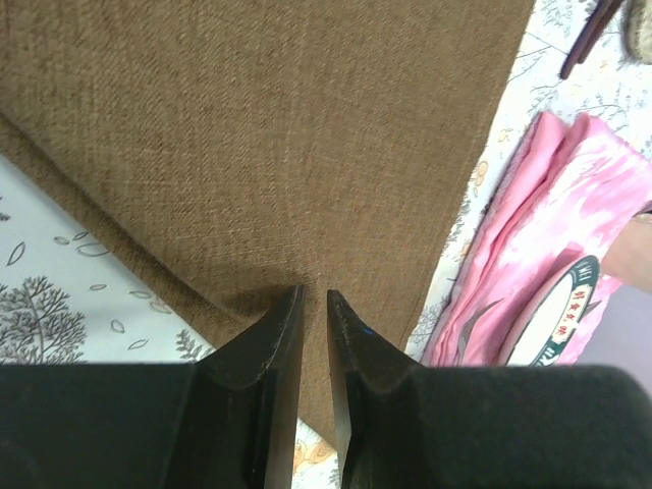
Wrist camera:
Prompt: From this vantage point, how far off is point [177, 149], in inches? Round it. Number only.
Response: 5

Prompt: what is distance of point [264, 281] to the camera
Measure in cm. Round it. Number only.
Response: 17

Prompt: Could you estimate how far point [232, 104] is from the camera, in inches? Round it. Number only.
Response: 5

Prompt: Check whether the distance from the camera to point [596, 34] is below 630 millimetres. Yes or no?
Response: yes

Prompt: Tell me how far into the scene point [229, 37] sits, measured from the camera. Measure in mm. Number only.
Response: 125

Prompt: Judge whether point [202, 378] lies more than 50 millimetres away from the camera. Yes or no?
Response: no

